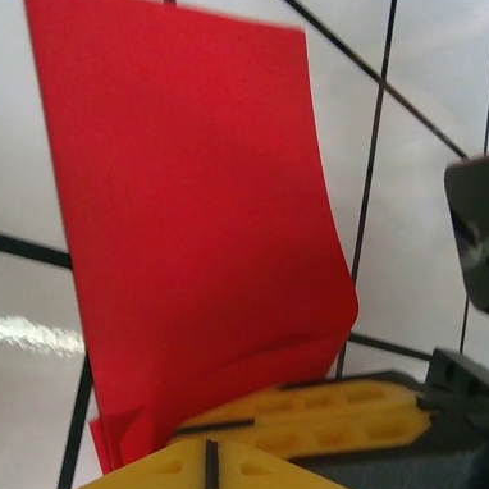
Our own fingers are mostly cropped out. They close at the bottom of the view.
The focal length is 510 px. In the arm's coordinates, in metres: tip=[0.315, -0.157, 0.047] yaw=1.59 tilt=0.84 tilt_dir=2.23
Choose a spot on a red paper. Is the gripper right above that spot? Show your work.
Red paper: at (216, 295)
Spot straight below the gripper: (106, 423)
Gap right in the picture ≈ 0.035 m
Gap up in the picture ≈ 0.030 m
Picture right, in the arm's axes = (cos(yaw), sin(yaw)) = (cos(1.59), sin(1.59)) = (-0.019, 1.000)
Picture up, in the arm's axes = (-sin(yaw), cos(yaw)) = (-1.000, -0.019)
Move = gap right · picture right + gap up · picture up = 0.035 · (-0.019, 1.000) + 0.030 · (-1.000, -0.019) = (-0.031, 0.034) m
Goal = tip + move = (0.315, -0.157) + (-0.031, 0.034) = (0.284, -0.123) m
Distance to move = √((-0.031)² + 0.034²) = 0.046 m
Lined up (within 0.02 m)? 0.046 ≥ 0.02, so no
